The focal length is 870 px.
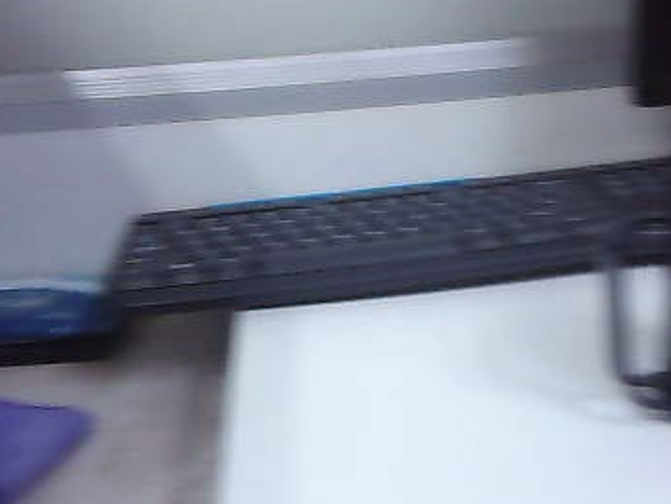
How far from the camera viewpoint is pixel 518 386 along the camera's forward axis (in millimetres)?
378

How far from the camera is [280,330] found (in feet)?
1.462

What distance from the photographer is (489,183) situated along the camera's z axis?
1.863 feet

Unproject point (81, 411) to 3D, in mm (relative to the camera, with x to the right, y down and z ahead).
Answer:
(-136, 85, 466)

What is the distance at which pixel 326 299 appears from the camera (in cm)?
47.3

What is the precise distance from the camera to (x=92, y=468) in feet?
1.435

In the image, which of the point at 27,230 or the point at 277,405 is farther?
the point at 27,230

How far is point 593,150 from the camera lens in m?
0.601

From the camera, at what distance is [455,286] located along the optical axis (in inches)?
18.79

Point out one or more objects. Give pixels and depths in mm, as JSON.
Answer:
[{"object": "keyboard", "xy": [395, 232], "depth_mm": 502}]

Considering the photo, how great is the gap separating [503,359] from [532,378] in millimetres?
21

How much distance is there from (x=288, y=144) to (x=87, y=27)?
14.6cm

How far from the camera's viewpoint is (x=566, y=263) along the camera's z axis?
474 mm

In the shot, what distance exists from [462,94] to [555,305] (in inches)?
7.54

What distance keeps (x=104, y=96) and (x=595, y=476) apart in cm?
39.9

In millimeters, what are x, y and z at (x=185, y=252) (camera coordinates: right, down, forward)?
(-86, 0, 501)

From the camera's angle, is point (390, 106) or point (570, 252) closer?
point (570, 252)

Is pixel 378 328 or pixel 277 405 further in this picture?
pixel 378 328
